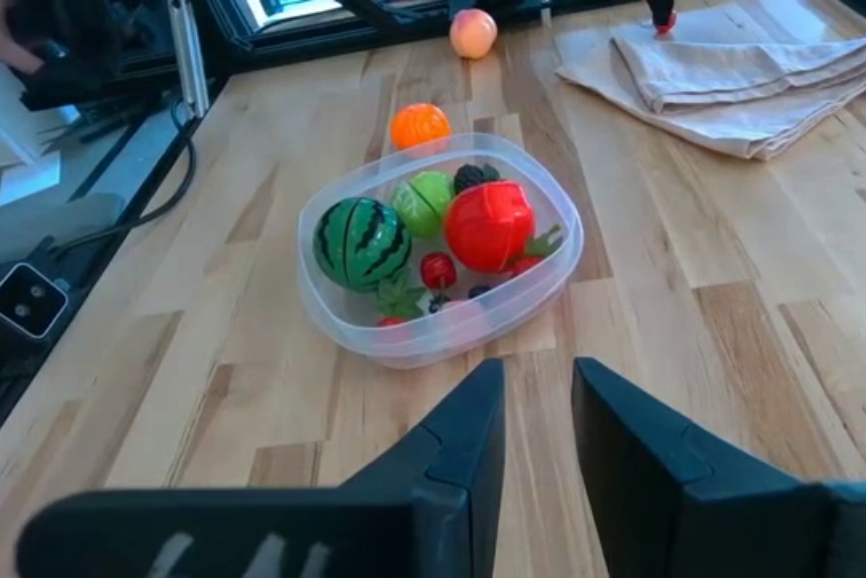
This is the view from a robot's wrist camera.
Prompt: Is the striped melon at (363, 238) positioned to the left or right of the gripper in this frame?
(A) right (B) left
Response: B

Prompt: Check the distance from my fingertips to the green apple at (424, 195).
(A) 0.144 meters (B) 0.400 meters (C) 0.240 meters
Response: C

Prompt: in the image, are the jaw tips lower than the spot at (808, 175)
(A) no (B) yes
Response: B

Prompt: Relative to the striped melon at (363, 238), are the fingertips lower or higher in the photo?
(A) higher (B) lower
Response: B

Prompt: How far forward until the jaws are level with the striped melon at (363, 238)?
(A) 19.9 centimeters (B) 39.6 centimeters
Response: A

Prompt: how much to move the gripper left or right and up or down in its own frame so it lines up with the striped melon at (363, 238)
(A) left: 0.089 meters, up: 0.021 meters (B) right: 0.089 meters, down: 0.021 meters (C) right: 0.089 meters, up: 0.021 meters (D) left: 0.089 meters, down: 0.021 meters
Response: D

